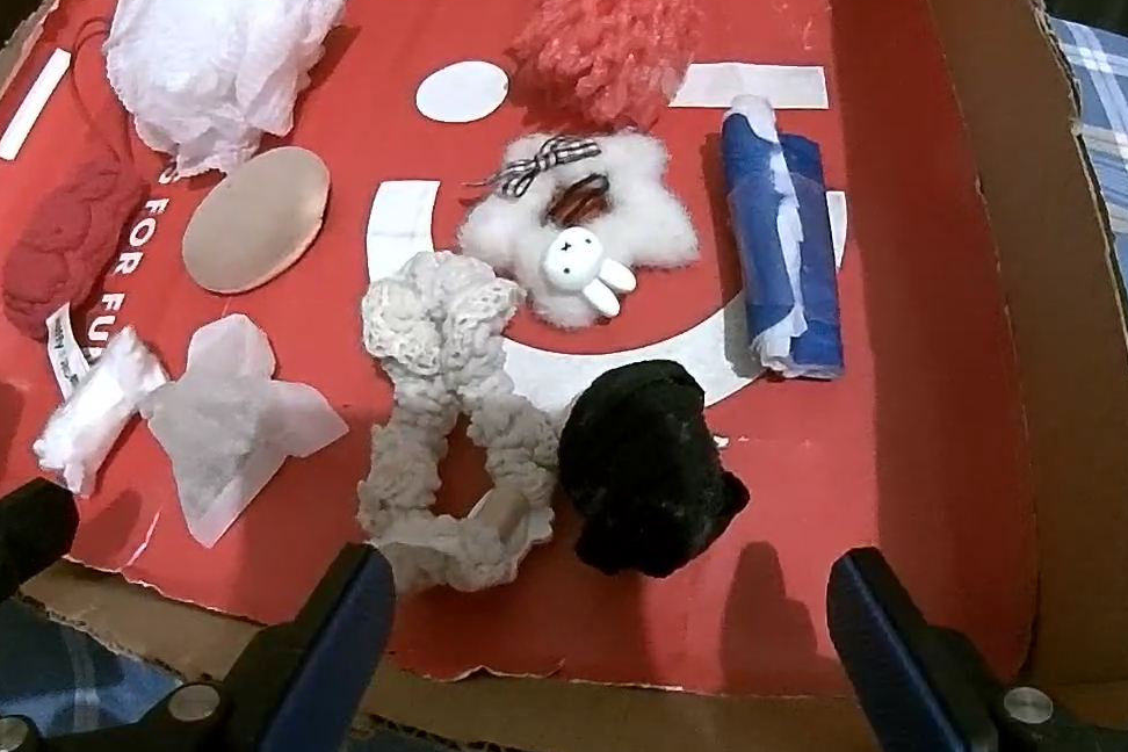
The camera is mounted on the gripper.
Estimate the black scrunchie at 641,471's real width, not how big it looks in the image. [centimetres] ~3.2 centimetres
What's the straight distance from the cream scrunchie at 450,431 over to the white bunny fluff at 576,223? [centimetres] ~6.2 centimetres
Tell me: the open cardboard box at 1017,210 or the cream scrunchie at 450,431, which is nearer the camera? The open cardboard box
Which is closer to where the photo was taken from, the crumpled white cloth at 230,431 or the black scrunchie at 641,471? The black scrunchie
